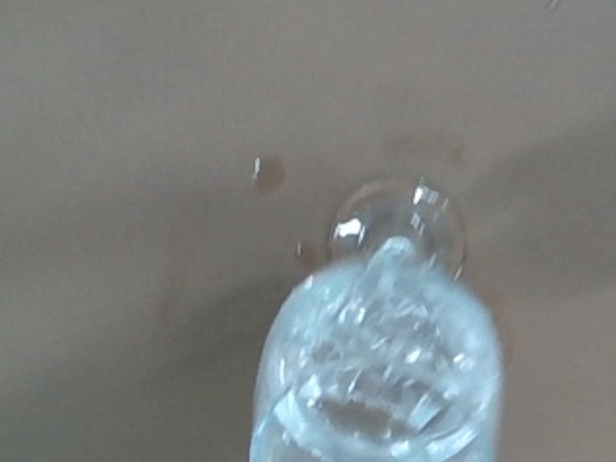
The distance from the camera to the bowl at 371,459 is 23 cm.
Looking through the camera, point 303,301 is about 25 cm away.
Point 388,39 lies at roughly 35 cm from the camera.
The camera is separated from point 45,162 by 39 cm.
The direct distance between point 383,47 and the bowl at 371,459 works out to 20 cm.
